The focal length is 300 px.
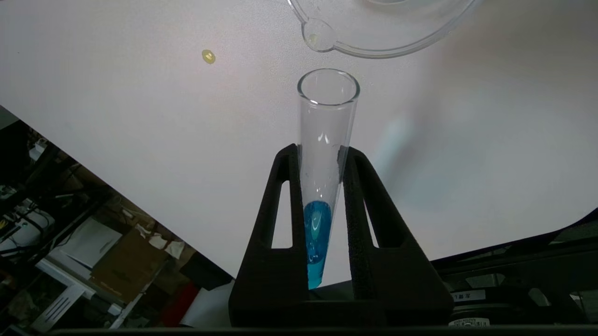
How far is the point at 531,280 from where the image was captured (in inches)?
9.80

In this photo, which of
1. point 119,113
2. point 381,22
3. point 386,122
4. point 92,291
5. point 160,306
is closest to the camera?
point 381,22

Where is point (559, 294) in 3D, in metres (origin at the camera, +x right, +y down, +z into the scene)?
(0.218, 0.106, 0.247)

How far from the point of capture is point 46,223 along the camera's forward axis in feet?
7.088

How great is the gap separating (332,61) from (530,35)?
0.336 feet

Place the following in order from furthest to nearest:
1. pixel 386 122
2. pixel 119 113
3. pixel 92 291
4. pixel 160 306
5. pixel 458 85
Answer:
pixel 160 306 > pixel 92 291 > pixel 119 113 > pixel 386 122 > pixel 458 85

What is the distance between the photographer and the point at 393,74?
18.3 cm

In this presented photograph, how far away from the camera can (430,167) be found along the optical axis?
0.705 feet

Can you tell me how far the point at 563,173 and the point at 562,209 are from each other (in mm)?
32

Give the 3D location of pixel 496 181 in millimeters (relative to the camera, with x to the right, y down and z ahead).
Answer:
(137, 11, 204)

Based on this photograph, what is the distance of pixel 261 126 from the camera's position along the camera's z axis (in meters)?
0.248

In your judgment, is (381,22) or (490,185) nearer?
(381,22)

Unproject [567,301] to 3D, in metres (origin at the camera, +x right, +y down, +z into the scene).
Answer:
(0.225, 0.112, 0.247)

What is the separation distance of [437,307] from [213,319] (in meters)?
2.410

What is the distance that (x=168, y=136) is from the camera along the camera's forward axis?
0.983 ft

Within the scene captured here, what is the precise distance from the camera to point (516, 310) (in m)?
0.253

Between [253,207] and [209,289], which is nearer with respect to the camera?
[253,207]

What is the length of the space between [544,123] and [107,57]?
327 mm

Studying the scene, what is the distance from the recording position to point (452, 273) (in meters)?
0.282

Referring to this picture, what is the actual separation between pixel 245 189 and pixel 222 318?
219.3cm

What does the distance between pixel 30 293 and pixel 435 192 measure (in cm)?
303.2

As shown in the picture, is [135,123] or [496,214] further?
[135,123]

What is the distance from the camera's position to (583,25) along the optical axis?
5.47 inches
